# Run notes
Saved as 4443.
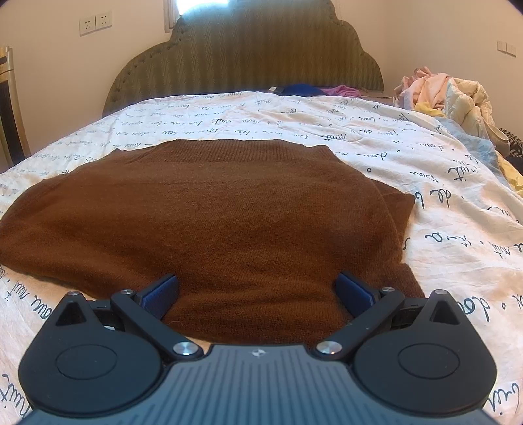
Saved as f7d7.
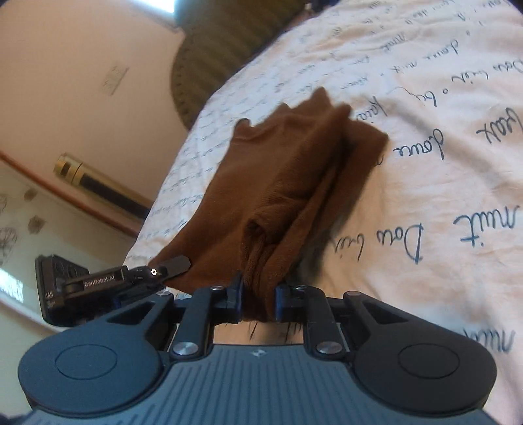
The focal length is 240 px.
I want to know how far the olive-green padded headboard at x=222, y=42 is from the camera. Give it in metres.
~0.920 m.
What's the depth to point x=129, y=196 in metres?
~1.061 m.
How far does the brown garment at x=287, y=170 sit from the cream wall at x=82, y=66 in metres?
~1.372 m.
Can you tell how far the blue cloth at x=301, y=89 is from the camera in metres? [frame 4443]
~0.960 m.
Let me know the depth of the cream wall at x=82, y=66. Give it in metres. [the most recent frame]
~0.809 m.
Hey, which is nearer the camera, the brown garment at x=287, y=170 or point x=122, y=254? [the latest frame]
The brown garment at x=287, y=170.
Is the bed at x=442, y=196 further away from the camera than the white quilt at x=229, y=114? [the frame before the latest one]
No.
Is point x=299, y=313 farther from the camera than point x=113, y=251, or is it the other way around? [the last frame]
Point x=113, y=251.
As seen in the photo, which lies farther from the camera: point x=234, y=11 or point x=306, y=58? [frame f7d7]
Point x=234, y=11.
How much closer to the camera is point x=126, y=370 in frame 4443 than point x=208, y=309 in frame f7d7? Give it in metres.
0.034 m.
